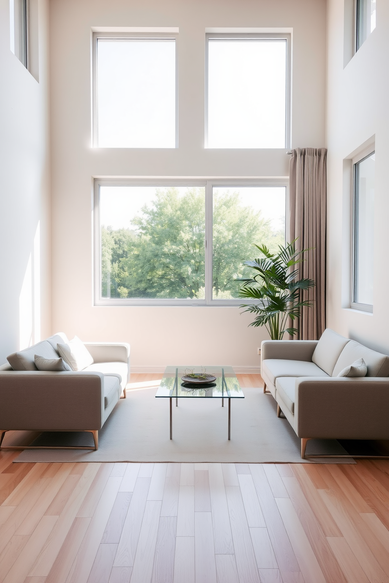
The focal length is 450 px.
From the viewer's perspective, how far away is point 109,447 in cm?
349

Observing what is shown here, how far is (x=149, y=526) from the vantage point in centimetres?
238

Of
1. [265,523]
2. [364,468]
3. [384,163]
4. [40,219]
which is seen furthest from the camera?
[40,219]

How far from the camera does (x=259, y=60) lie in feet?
19.6

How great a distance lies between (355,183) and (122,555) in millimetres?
4361

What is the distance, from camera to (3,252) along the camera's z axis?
4320 mm

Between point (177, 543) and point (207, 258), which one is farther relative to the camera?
point (207, 258)

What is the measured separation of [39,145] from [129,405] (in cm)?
327

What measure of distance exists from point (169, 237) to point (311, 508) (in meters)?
4.14

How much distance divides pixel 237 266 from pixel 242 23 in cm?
312

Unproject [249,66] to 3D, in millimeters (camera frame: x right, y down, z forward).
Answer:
(732, -3008, 5992)

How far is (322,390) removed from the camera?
3240 millimetres

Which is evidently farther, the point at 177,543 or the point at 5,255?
the point at 5,255

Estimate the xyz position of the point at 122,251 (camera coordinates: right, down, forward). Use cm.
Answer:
(-98, -55, 609)

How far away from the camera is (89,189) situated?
5867 mm

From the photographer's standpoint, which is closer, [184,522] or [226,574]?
[226,574]

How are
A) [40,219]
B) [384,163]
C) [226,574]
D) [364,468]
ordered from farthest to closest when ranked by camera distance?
1. [40,219]
2. [384,163]
3. [364,468]
4. [226,574]

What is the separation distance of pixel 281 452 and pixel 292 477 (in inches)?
16.6

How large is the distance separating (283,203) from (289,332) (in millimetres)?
1795

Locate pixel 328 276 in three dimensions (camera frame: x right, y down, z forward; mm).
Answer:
(1671, -194, 5605)

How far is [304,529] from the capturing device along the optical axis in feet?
7.69

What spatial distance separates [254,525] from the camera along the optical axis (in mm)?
2389

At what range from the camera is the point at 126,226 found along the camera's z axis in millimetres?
6090
